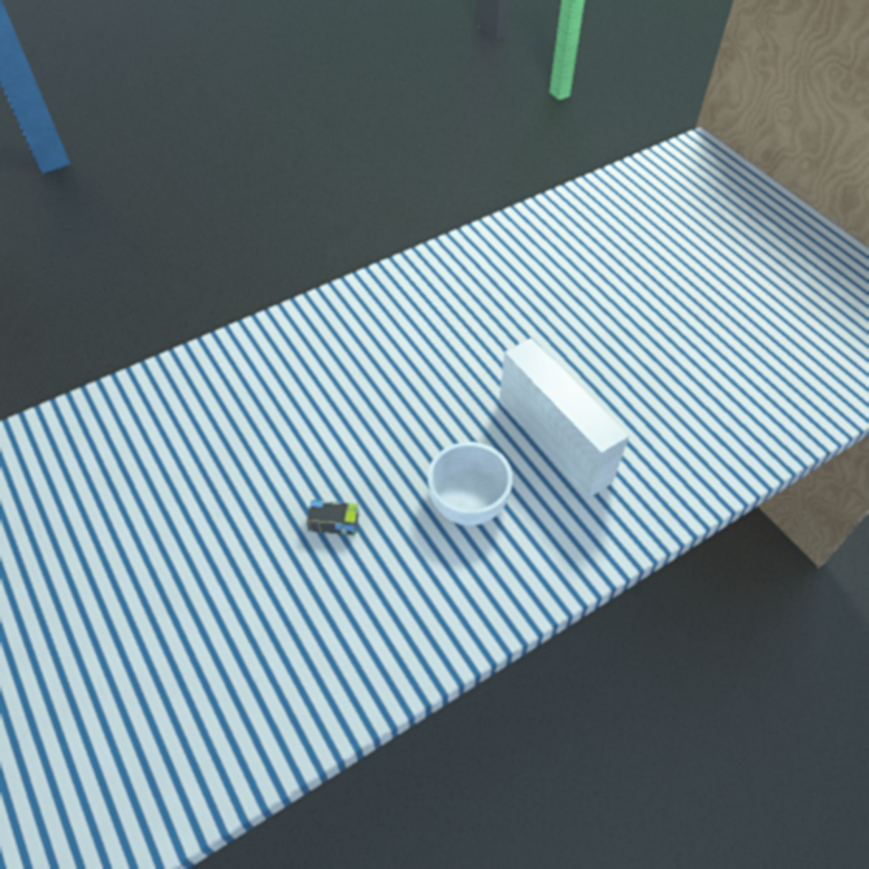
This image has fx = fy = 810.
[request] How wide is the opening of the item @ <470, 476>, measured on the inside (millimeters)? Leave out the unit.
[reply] 95
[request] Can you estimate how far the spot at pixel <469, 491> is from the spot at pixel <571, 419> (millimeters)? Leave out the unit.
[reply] 163
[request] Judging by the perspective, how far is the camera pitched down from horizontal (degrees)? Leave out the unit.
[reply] 54
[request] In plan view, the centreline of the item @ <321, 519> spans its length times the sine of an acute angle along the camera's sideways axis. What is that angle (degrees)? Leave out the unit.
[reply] 84
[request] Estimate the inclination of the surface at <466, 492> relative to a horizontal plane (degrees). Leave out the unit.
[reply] 0
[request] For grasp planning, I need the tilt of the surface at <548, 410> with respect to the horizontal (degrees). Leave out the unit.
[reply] 89
